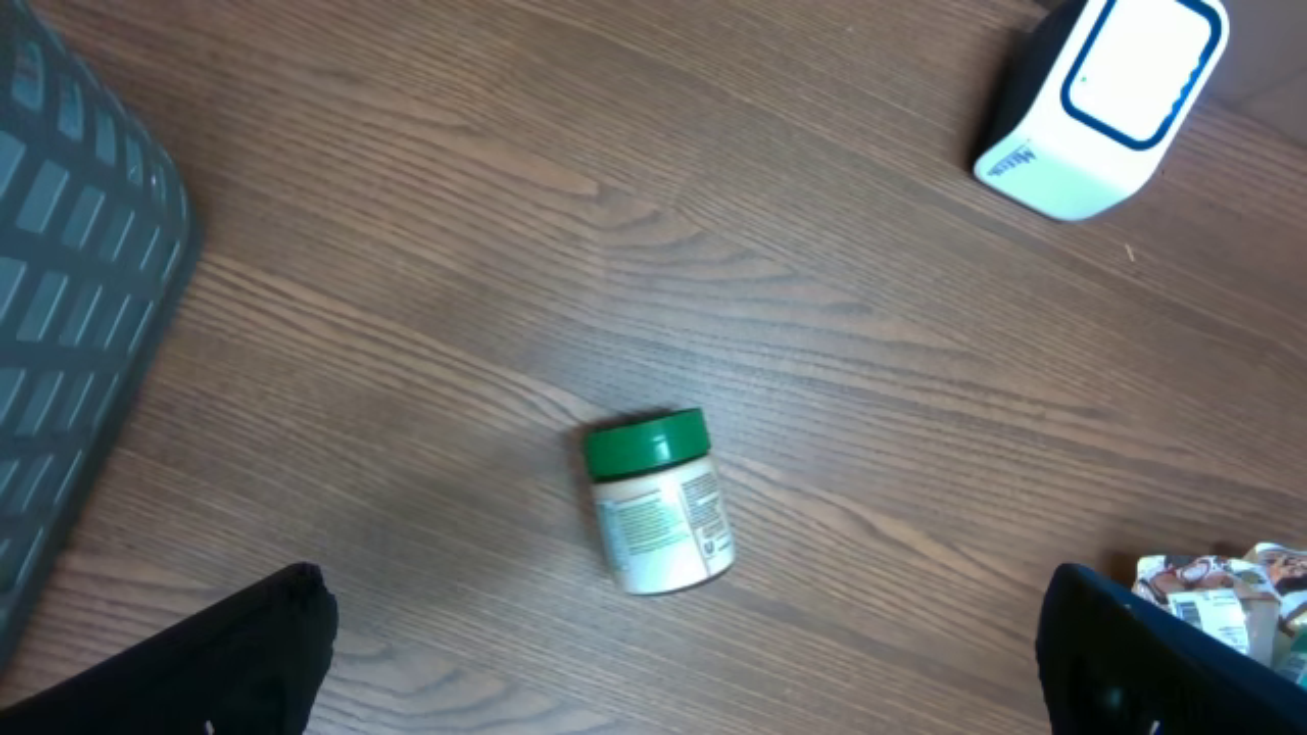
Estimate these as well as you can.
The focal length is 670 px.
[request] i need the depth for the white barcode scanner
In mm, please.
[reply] 381
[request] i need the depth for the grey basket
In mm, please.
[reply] 250
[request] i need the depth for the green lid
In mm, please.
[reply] 324
